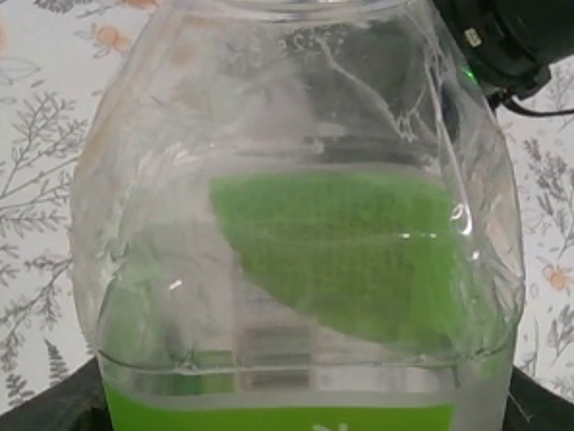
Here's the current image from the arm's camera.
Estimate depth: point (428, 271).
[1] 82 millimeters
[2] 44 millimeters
1
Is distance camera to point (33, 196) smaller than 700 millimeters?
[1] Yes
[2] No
1
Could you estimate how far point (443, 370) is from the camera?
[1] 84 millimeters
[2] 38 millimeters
1
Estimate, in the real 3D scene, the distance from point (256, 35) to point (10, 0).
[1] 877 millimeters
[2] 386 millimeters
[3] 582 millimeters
2
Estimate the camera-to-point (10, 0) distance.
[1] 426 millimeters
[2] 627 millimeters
1
